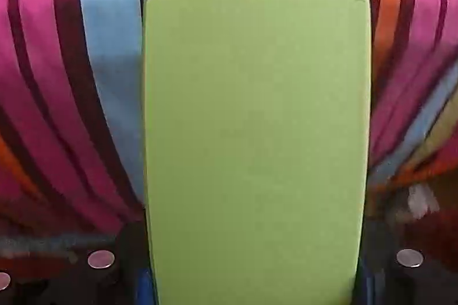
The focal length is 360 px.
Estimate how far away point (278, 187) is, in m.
0.069
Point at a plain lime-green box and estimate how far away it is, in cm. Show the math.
Location: (255, 159)
Edges: (144, 168), (366, 168)
Size in the image = 366 - 144 = 222 px
Physical size ≈ 4.5 cm
Distance from the camera = focal length · physical size / size in the image = 360 · 4.5 / 222 = 7.3 cm
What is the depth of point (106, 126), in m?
0.216
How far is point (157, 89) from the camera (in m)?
0.068
